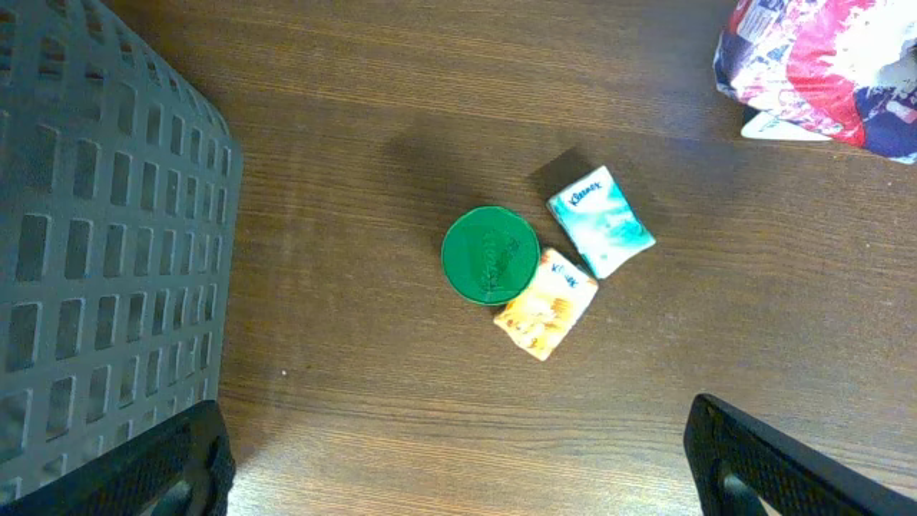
### If the arm jogs its gripper a bit to the left in the camera image, does that move it toward or away from the teal packet @ (x=591, y=208)?
Away from

### One statement says the grey basket @ (x=122, y=156) is right of the image centre; another says it is left. Which should be rejected, the second or the first?
The first

### If you stood where the camera is, facing the same way, which way, right or left, would you turn your head to look straight at the grey basket @ (x=122, y=156)?
Left

